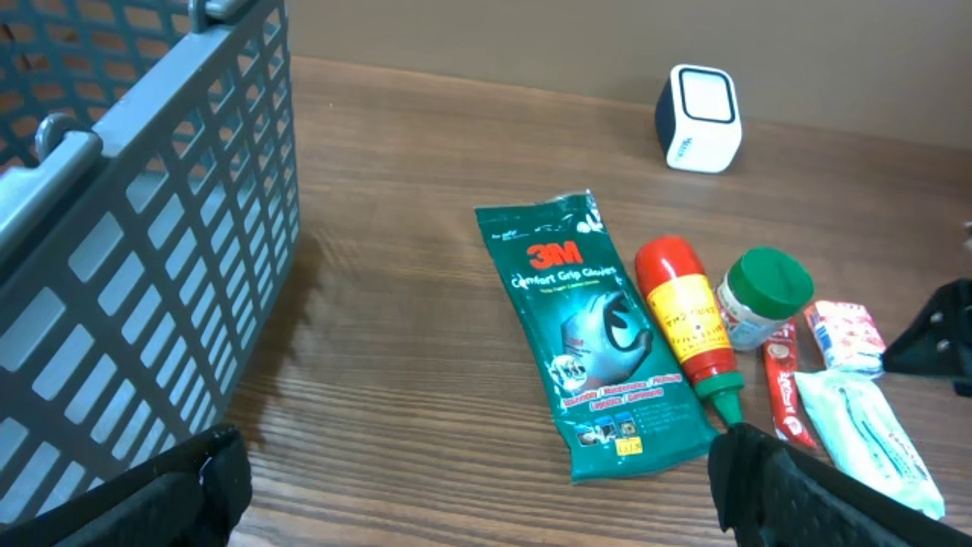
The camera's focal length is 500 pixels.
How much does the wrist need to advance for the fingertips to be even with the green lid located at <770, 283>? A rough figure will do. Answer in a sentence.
Along the gripper's pointing direction, the green lid located at <770, 283> lies ahead of the fingertips by 31 centimeters.
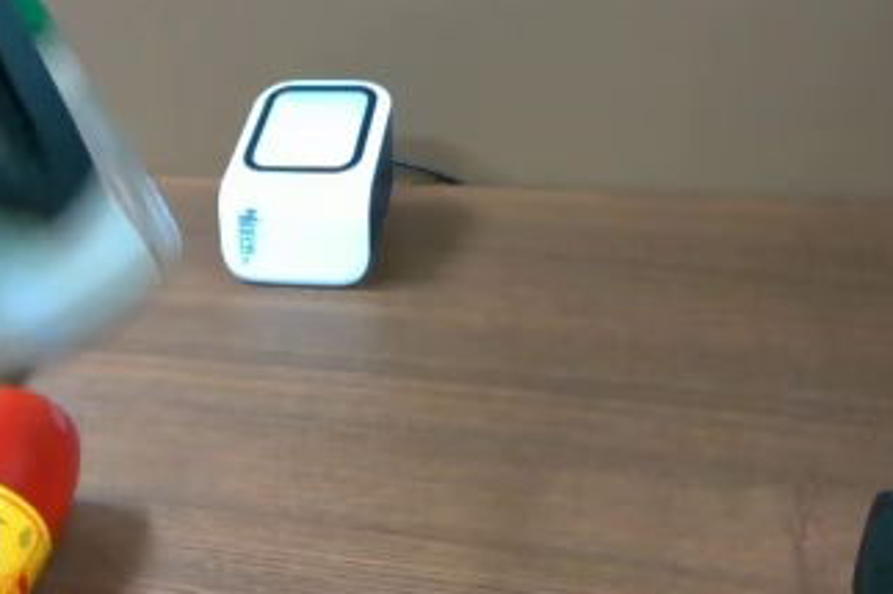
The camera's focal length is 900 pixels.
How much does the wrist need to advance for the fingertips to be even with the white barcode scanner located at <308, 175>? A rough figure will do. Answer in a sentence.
Along the gripper's pointing direction, the white barcode scanner located at <308, 175> lies ahead of the fingertips by 40 centimeters.
